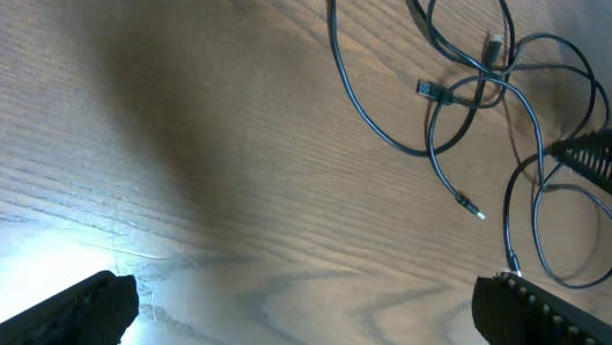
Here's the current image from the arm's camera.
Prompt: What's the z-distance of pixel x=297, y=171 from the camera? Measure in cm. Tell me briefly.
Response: 30.7 centimetres or so.

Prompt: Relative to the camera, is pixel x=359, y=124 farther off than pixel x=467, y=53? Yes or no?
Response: No.

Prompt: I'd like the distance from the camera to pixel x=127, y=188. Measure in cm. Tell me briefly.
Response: Roughly 25.4 centimetres.

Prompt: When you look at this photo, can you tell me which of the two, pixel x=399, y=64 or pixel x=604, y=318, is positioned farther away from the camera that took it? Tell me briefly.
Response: Pixel x=604, y=318 is the more distant one.

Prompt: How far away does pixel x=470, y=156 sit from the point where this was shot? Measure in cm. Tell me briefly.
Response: It's roughly 39.0 centimetres from the lens.

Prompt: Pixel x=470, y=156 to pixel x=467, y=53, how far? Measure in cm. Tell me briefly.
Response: It's about 10.7 centimetres.

